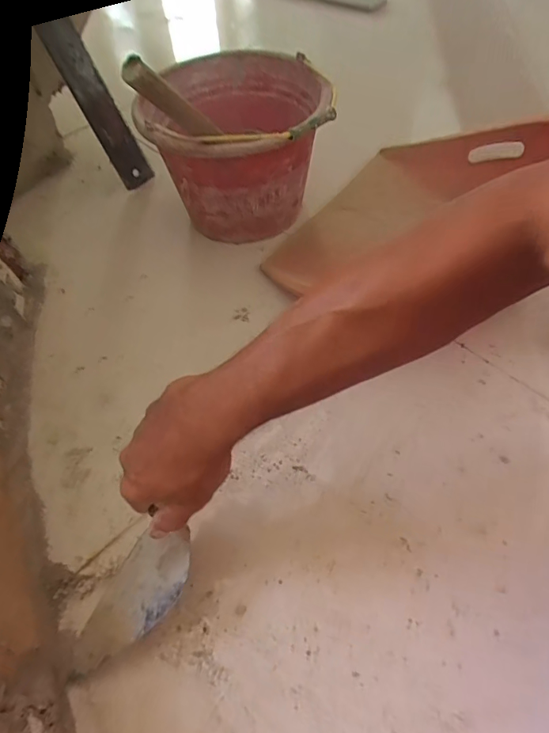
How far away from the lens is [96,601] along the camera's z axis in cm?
45.7

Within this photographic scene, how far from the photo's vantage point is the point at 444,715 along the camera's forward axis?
39.7 cm

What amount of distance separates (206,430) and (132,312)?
0.406m

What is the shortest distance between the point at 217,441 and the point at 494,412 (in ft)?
1.269

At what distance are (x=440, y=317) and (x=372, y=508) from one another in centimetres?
27.5

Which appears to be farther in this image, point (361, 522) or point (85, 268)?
point (85, 268)

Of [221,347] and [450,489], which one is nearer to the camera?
[450,489]

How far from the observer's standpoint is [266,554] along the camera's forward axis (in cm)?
47.9

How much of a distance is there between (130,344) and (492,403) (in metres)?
0.480

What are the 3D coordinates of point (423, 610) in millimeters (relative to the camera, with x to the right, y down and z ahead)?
(144, 236, 443)

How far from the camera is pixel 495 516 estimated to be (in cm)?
48.6

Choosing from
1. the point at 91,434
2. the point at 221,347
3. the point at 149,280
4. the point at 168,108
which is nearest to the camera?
the point at 168,108

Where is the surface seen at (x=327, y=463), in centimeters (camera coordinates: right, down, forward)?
(6.2, 11.2, 53.1)

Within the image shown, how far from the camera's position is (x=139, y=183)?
32.40 inches

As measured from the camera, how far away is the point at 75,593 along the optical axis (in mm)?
466

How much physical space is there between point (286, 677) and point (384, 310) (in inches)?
13.79

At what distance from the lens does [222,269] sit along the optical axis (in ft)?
2.294

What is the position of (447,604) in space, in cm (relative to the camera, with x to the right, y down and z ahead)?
(16.8, 23.1, 44.5)

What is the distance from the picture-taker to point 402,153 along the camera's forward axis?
31.29 inches

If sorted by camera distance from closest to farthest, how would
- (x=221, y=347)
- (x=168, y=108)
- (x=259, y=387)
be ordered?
(x=259, y=387), (x=168, y=108), (x=221, y=347)

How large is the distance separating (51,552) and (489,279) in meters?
0.495

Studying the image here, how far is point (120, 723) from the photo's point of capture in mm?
404

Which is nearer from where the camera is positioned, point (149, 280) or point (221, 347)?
point (221, 347)
